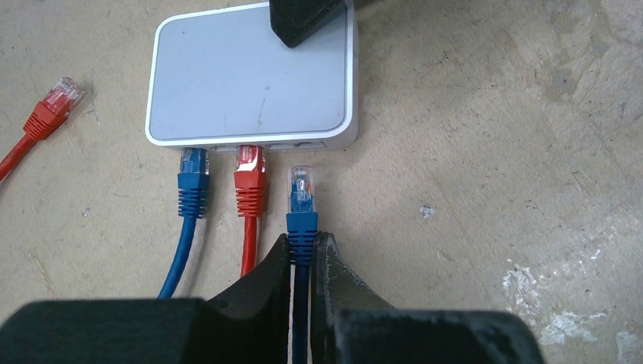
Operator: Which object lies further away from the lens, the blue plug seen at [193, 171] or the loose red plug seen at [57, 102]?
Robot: Of the blue plug seen at [193, 171] and the loose red plug seen at [57, 102], the camera is farther from the loose red plug.
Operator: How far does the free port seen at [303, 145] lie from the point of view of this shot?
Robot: Measured from the camera, the free port seen at [303, 145] is 6.0 in away.
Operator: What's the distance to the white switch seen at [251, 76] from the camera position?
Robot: From the look of it, the white switch seen at [251, 76] is 5.9 in from the camera.
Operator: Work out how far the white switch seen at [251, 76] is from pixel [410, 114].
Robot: The actual distance between the white switch seen at [251, 76] and pixel [410, 114] is close to 3.0 in.
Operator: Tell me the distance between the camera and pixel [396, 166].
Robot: From the lens, pixel [396, 166] is about 6.0 in away.
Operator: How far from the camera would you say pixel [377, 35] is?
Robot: The distance between the lens and pixel [377, 35] is 6.5 in.
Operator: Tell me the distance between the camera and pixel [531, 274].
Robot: Along the camera's viewing axis, pixel [531, 274] is 5.3 in out.
